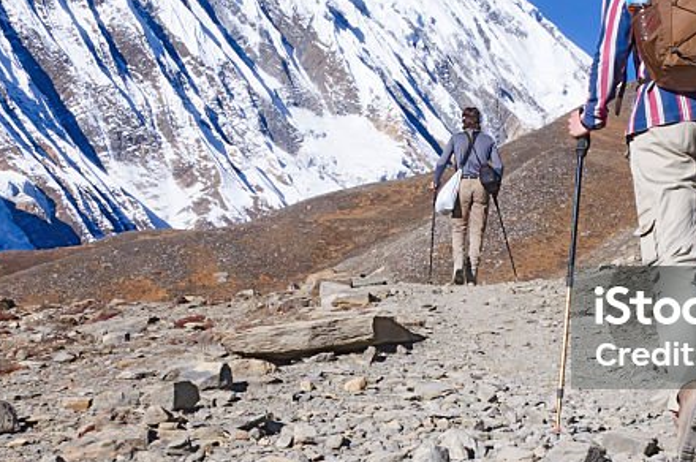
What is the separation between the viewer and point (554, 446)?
675cm

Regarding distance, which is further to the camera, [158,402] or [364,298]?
[364,298]

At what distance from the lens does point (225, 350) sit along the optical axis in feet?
36.0

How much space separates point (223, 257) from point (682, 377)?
33.8m

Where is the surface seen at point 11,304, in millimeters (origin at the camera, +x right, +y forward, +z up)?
(-4783, 17386, -1032)

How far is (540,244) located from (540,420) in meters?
24.9

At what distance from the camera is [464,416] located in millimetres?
7669

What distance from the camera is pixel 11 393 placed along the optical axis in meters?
10.5

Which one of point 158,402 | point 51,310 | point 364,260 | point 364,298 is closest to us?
point 158,402

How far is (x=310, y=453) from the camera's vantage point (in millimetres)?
7177

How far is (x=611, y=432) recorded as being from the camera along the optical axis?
693 cm

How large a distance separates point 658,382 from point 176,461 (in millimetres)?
3241

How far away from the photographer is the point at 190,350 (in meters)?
11.8

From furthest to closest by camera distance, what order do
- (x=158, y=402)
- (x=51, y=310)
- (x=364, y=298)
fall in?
(x=51, y=310) → (x=364, y=298) → (x=158, y=402)

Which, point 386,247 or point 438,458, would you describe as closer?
point 438,458

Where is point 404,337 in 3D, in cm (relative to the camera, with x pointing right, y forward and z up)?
(50, 1064, -94)

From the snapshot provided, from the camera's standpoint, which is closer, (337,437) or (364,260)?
(337,437)

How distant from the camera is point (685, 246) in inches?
244

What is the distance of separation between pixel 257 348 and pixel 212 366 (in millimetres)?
749

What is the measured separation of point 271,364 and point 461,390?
2185 mm

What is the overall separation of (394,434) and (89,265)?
34760mm

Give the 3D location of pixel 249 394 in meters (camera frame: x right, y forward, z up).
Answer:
(-0.72, 8.92, -1.20)

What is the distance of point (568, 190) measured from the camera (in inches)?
1410
